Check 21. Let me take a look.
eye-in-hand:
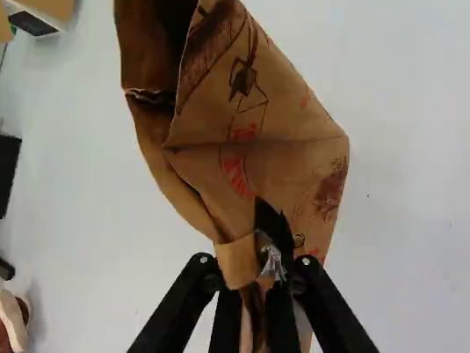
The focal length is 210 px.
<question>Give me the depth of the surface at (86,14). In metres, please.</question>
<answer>1.225</answer>
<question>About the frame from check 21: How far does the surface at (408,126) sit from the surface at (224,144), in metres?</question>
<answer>0.696</answer>
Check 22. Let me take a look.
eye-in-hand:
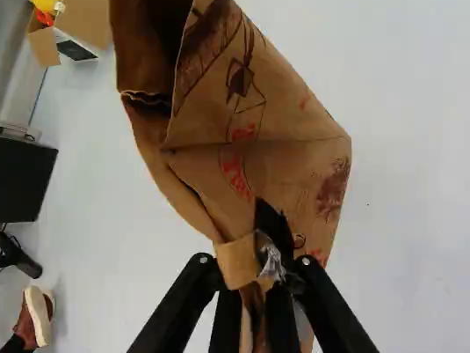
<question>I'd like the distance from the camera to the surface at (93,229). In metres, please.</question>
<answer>1.273</answer>
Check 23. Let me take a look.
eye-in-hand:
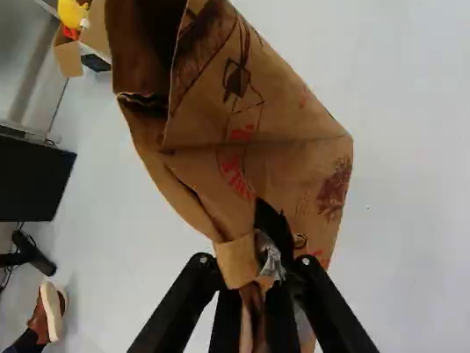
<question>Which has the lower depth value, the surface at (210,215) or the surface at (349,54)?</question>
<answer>surface at (210,215)</answer>
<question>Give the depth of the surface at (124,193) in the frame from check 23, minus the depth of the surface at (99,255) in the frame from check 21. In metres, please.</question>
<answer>0.281</answer>
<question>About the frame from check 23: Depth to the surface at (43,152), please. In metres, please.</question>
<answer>1.451</answer>
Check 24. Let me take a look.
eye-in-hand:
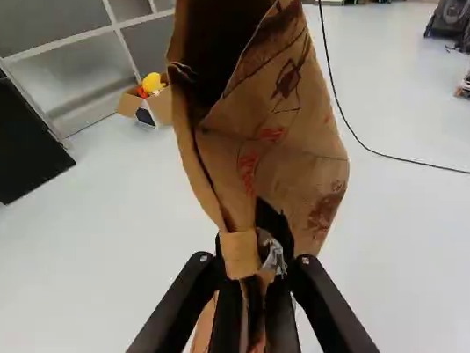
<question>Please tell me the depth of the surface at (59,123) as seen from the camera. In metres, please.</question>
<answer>2.005</answer>
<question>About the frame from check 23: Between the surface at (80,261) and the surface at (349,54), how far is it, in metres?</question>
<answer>1.872</answer>
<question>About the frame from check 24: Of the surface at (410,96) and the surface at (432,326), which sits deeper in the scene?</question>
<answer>surface at (410,96)</answer>
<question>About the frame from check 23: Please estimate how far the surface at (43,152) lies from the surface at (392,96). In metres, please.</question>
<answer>1.973</answer>
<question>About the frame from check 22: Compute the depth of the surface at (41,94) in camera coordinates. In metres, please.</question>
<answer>1.772</answer>
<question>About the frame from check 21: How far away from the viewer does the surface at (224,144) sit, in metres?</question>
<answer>0.150</answer>
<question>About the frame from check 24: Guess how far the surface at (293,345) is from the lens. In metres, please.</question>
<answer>0.087</answer>
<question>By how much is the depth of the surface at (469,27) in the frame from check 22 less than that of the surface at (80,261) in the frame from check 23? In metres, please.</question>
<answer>0.776</answer>
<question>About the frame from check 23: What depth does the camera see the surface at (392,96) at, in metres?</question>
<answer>0.764</answer>
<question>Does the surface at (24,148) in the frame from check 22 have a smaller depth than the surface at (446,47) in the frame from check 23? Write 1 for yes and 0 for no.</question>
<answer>0</answer>
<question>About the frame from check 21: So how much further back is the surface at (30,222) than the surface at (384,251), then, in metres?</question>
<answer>0.704</answer>
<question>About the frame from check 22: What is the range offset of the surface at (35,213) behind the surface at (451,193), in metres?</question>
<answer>0.912</answer>
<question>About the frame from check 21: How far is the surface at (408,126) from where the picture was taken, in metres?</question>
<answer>0.583</answer>
